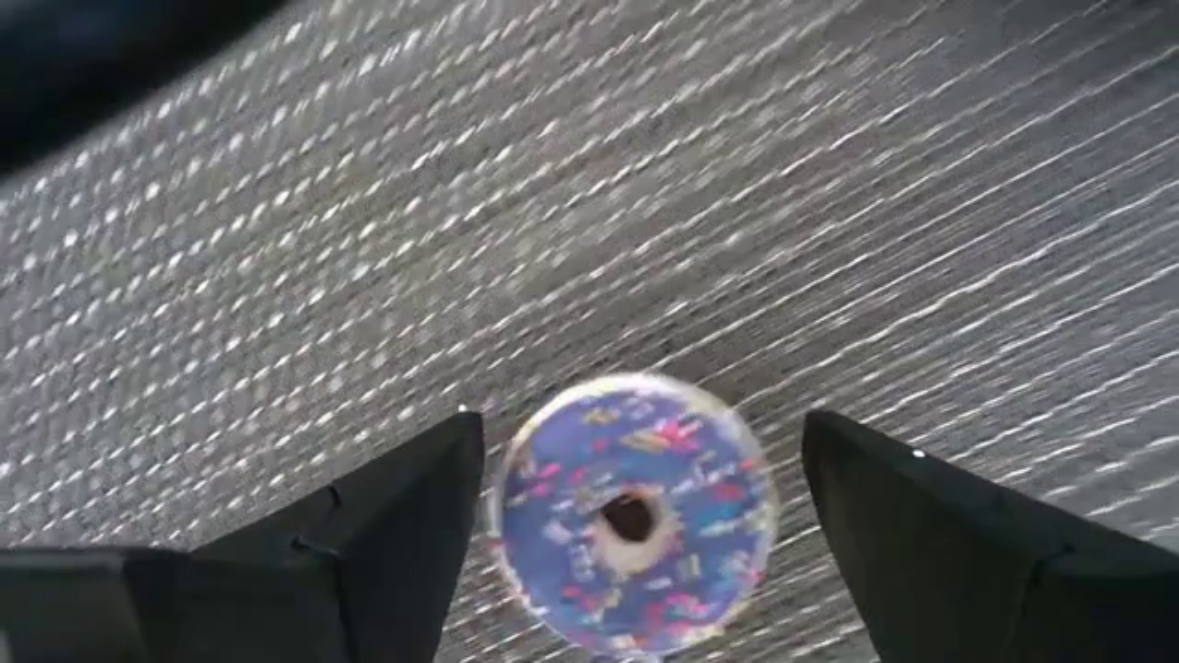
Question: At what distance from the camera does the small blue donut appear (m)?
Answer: 0.103 m.

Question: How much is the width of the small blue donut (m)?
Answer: 0.048 m.

